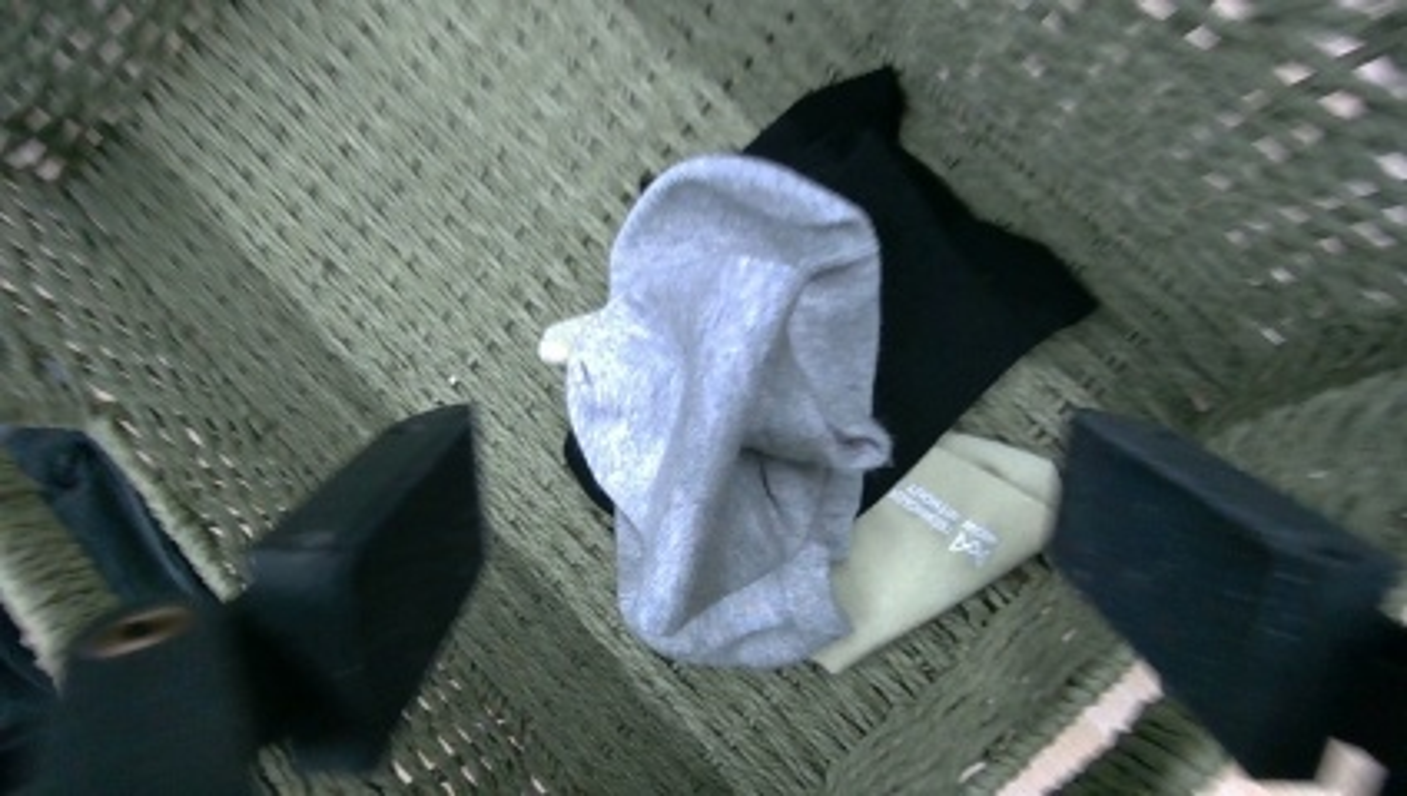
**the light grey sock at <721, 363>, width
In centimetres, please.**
About 8.3 centimetres, judging by the image.

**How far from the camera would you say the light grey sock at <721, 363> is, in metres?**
0.140 metres or so.

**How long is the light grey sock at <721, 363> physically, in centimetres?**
My estimate is 14.0 centimetres.

